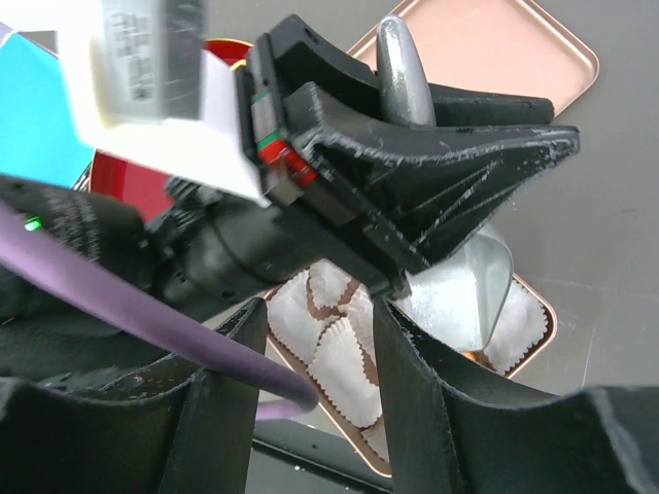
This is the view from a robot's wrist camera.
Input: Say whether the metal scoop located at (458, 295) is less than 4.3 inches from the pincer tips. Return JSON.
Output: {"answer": false}
